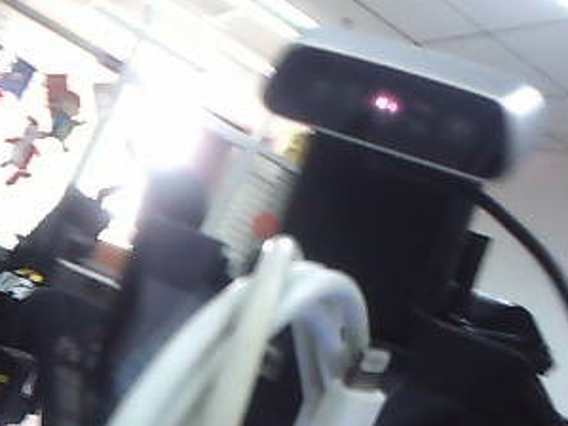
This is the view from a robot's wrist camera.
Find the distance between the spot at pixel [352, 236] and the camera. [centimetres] 26.4cm.
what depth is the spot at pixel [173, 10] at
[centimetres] 500.1cm.
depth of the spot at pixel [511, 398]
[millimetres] 234mm.
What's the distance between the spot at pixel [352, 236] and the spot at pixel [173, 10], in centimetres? 491.7cm.
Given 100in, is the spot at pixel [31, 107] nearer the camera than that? Nope.
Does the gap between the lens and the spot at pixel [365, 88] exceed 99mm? Yep.
